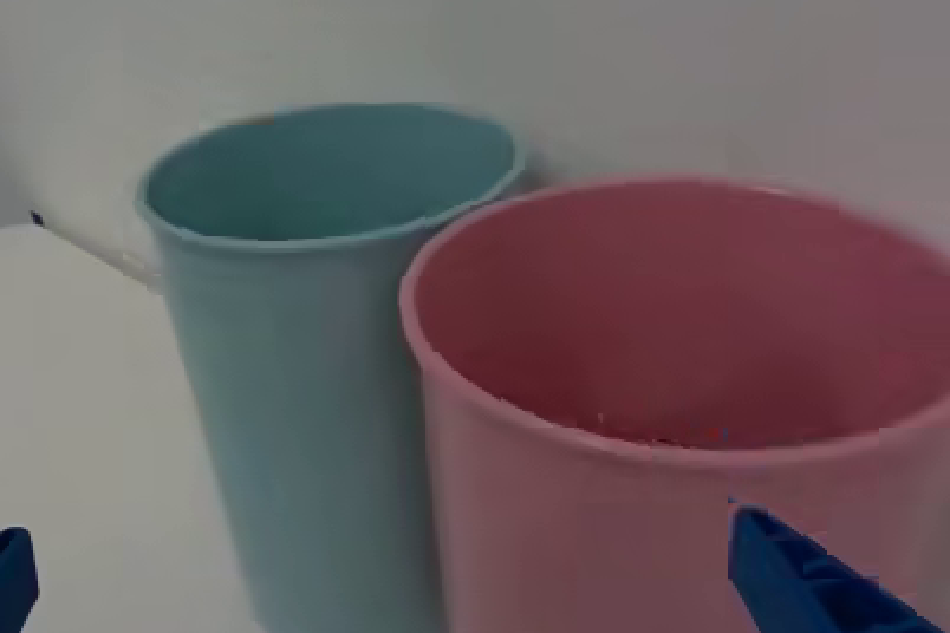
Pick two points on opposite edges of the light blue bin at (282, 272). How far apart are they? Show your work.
Actual span ~ 25.5 cm
Opposite edges: (258, 618), (344, 103)
Span in pixels = sqrt((344 - 258)**2 + (618 - 103)**2) = 522 px
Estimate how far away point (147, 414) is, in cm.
62.5
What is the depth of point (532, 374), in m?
0.361
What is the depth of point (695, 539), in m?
0.220
